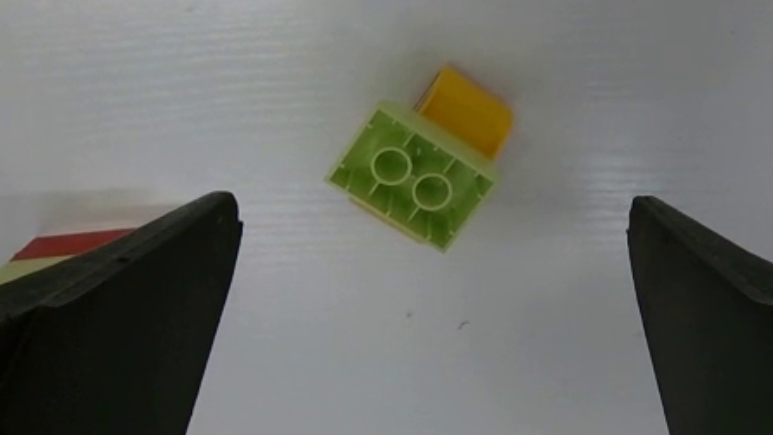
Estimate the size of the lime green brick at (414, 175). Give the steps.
Actual span ≈ 4.5 cm
Edges: (357, 138), (472, 212)
Apparent span = √((472 − 357)² + (212 − 138)²) = 137 px
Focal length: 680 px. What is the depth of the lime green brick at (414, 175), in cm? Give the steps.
Depth = focal length × actual span / apparent span = 680 × 4.5 / 137 = 22.3 cm
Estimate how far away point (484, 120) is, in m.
0.240
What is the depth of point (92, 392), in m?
0.091
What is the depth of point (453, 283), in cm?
27.8
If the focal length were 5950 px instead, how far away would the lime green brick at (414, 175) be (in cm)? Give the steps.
Depth = focal length × actual span / apparent span = 5950 × 4.5 / 137 = 195.4 cm
